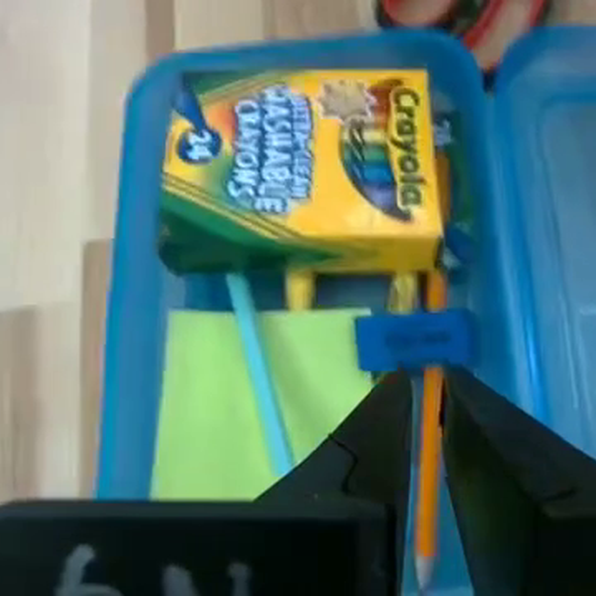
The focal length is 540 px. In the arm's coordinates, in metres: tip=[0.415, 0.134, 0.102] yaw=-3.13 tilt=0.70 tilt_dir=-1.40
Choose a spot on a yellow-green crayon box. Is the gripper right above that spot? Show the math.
Yellow-green crayon box: at (297, 166)
Going straight down, the gripper lands at: (438, 433)
Offset right in the image ≈ -0.045 m
Offset up in the image ≈ 0.085 m
Image right, in the arm's axes = (cos(yaw), sin(yaw)) = (cos(-3.13), sin(-3.13)) = (-1.000, -0.012)
Image up, in the arm's axes = (-sin(yaw), cos(yaw)) = (0.012, -1.000)
Move = offset right * image right + offset up * image up = -0.045 * (-1.000, -0.012) + 0.085 * (0.012, -1.000) = (0.046, -0.084) m
Target = tip + move = (0.415, 0.134) + (0.046, -0.084) = (0.461, 0.050) m
Distance to move = sqrt(0.046^2 + (-0.084)^2) = 0.096 m
Lined up (within 0.02 m)? 0.096 >= 0.02, so no
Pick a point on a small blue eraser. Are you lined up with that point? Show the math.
Small blue eraser: at (416, 338)
Going straight down, the gripper lands at: (438, 433)
Offset right in the image ≈ -0.007 m
Offset up in the image ≈ 0.031 m
Image right, in the arm's axes = (cos(yaw), sin(yaw)) = (cos(-3.13), sin(-3.13)) = (-1.000, -0.012)
Image up, in the arm's axes = (-sin(yaw), cos(yaw)) = (0.012, -1.000)
Move = offset right * image right + offset up * image up = -0.007 * (-1.000, -0.012) + 0.031 * (0.012, -1.000) = (0.007, -0.031) m
Target = tip + move = (0.415, 0.134) + (0.007, -0.031) = (0.422, 0.103) m
Distance to move = sqrt(0.007^2 + (-0.031)^2) = 0.032 m
Lined up (within 0.02 m)? 0.032 >= 0.02, so no
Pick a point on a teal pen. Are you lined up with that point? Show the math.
Teal pen: at (257, 389)
Going straight down, the gripper lands at: (438, 433)
Offset right in the image ≈ -0.063 m
Offset up in the image ≈ 0.013 m
Image right, in the arm's axes = (cos(yaw), sin(yaw)) = (cos(-3.13), sin(-3.13)) = (-1.000, -0.012)
Image up, in the arm's axes = (-sin(yaw), cos(yaw)) = (0.012, -1.000)
Move = offset right * image right + offset up * image up = -0.063 * (-1.000, -0.012) + 0.013 * (0.012, -1.000) = (0.063, -0.012) m
Target = tip + move = (0.415, 0.134) + (0.063, -0.012) = (0.478, 0.122) m
Distance to move = sqrt(0.063^2 + (-0.012)^2) = 0.064 m
Lined up (within 0.02 m)? 0.064 >= 0.02, so no
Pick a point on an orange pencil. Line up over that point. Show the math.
Orange pencil: at (424, 499)
Going straight down, the gripper lands at: (438, 433)
Offset right in the image ≈ -0.006 m
Offset up in the image ≈ -0.024 m
Image right, in the arm's axes = (cos(yaw), sin(yaw)) = (cos(-3.13), sin(-3.13)) = (-1.000, -0.012)
Image up, in the arm's axes = (-sin(yaw), cos(yaw)) = (0.012, -1.000)
Move = offset right * image right + offset up * image up = -0.006 * (-1.000, -0.012) + (-0.024) * (0.012, -1.000) = (0.006, 0.024) m
Target = tip + move = (0.415, 0.134) + (0.006, 0.024) = (0.421, 0.158) m
Distance to move = sqrt(0.006^2 + 0.024^2) = 0.025 m
Lined up to begin with (within 0.02 m)? 0.025 >= 0.02, so no
